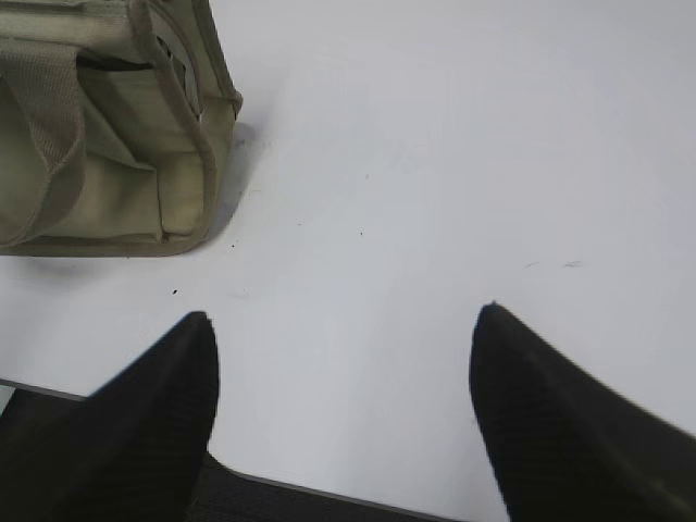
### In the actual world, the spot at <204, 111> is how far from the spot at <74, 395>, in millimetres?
223 mm

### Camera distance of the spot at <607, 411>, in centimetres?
7.8 cm

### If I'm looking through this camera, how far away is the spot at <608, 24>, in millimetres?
554 mm

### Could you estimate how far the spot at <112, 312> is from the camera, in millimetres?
384 mm

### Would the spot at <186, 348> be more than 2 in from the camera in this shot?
Yes

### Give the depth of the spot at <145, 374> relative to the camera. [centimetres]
9.0 cm

